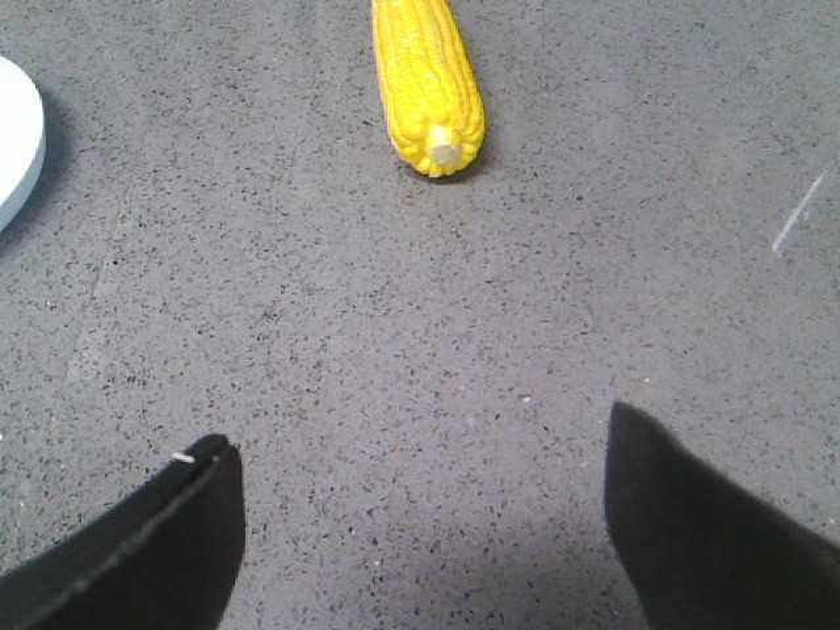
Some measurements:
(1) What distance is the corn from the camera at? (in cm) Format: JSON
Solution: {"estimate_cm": 31.9}
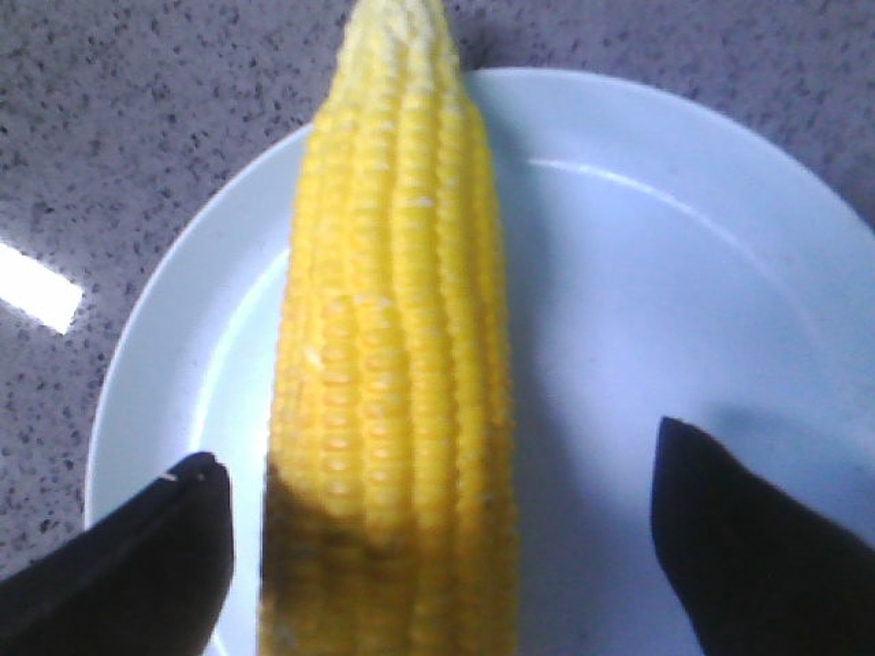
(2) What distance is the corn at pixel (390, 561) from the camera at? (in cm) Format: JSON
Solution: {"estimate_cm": 11.0}
